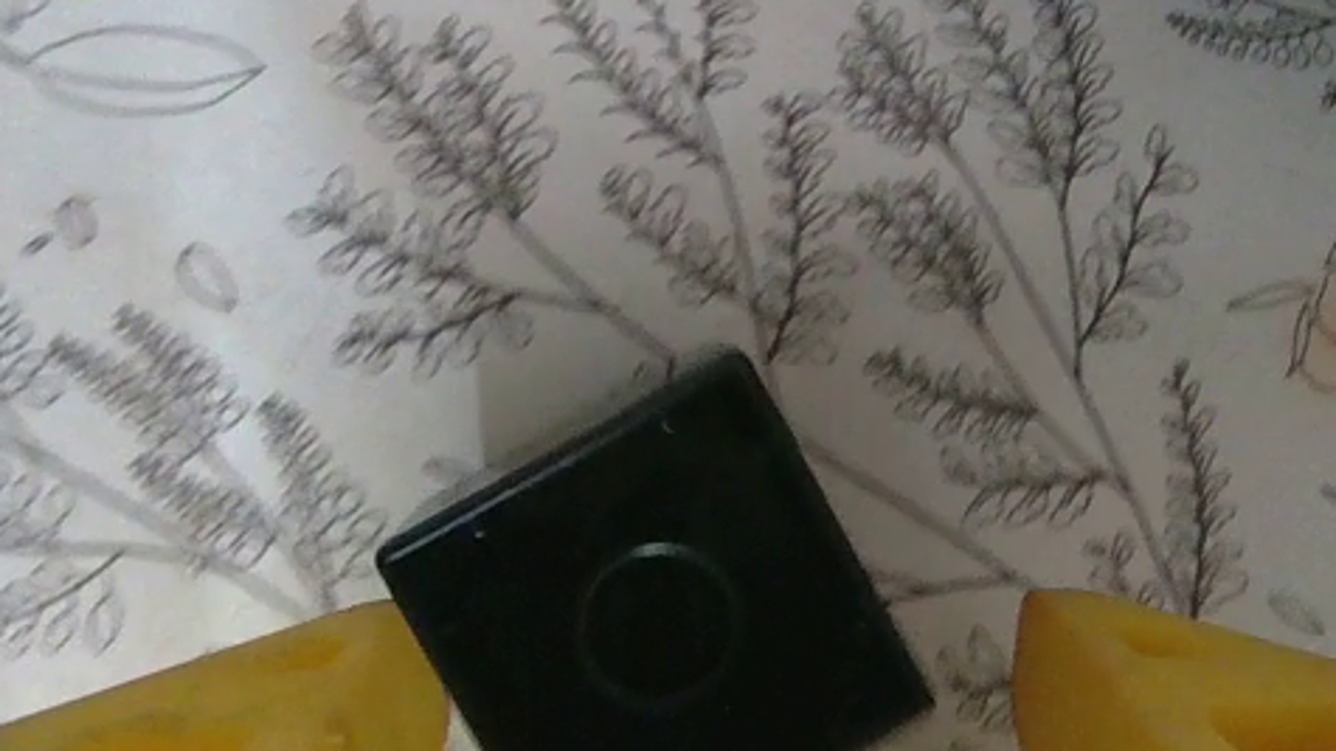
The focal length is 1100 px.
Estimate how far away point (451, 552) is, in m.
0.081
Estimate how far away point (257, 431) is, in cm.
10.3
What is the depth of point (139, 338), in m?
0.102
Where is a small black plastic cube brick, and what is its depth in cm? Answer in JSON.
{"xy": [651, 623], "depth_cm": 8.3}
